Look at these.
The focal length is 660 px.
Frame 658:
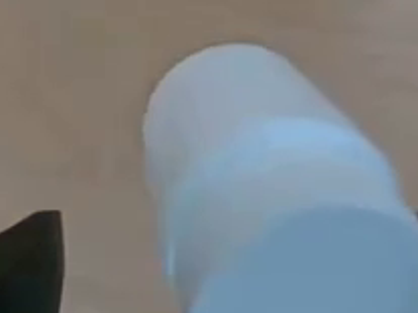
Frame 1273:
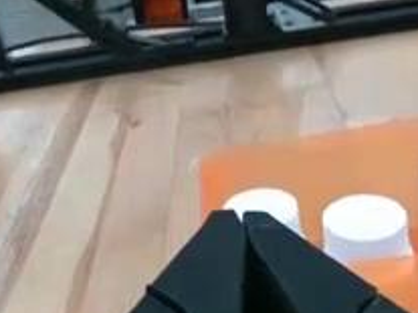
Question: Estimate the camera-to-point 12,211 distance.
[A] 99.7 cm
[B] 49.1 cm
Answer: B

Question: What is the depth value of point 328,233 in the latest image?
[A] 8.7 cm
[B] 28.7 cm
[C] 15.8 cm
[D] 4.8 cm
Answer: B

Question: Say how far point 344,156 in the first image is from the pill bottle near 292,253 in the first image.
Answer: 1.8 cm

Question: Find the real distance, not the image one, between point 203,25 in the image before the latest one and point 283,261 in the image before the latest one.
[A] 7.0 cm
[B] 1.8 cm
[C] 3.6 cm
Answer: A

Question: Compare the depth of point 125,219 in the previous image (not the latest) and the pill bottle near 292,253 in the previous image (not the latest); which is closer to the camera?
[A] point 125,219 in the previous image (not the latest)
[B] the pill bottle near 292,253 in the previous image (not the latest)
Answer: B

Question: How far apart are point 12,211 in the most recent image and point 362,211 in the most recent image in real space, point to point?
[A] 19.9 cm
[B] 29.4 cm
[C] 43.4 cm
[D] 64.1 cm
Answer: B

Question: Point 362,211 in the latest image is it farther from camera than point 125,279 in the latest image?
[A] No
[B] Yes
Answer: A

